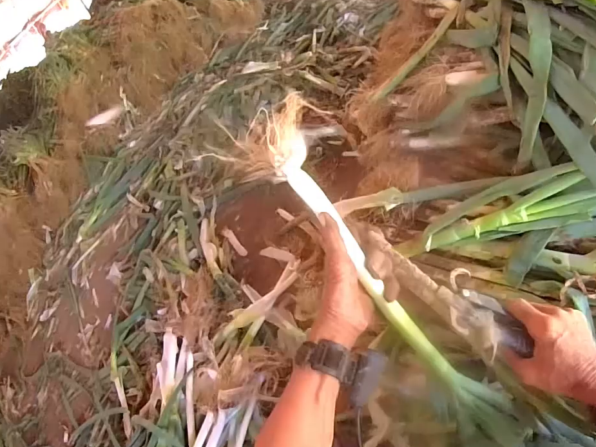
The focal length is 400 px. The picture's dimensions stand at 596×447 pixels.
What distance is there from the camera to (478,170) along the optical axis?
70.3 centimetres

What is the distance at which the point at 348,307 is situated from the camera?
42.8 cm

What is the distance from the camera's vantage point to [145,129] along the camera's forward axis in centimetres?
217.7

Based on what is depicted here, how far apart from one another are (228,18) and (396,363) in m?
2.320

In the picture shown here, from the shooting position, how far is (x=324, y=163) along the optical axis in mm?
1361

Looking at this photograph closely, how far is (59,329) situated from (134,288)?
24.98 inches

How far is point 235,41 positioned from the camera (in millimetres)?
2308

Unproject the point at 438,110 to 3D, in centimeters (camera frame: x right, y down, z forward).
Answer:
(23.9, -20.9, 66.1)

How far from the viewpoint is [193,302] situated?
3.869 ft

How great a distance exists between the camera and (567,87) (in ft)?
1.447

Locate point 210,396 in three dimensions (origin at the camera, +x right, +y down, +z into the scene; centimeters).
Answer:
(-24.7, 42.1, 93.2)

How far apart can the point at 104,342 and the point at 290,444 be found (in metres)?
1.312

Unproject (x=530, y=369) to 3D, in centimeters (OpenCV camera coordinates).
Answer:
(23.4, 15.0, 33.5)

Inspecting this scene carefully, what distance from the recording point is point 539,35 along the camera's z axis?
1.476 ft

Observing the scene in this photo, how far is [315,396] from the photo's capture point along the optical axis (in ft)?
1.293

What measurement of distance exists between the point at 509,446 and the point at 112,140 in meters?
2.191

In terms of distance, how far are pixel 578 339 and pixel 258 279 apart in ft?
3.307
